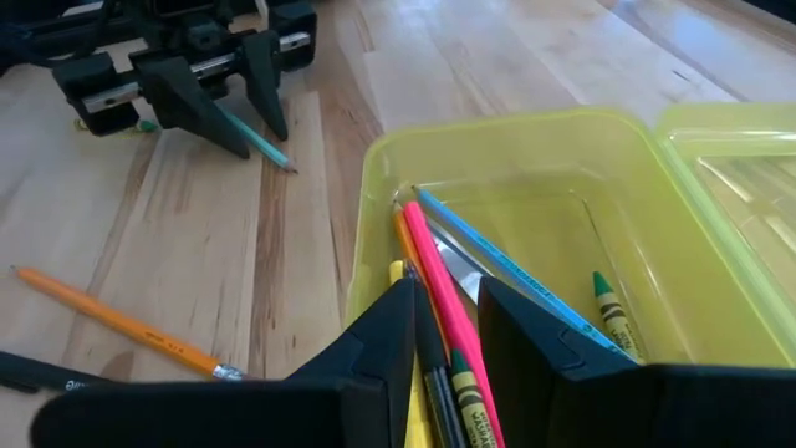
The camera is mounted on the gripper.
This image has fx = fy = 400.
Camera stays still; the supply box seen at 522,137 moves. Right or left to be horizontally centred?
a: right b: left
-> b
In this gripper-camera shot, is the pink pencil seen at 438,280 positioned within 0.06 m of the fingertips, measured point to point?
a: Yes b: No
-> b
In the camera frame, which vertical direction should the end effector take to move away from the supply box seen at 522,137: up or down?
a: up b: down
-> b
Would a 0.2 m advance along the gripper axis move the fingertips beyond the level of the supply box seen at 522,137?
a: Yes b: No
-> a
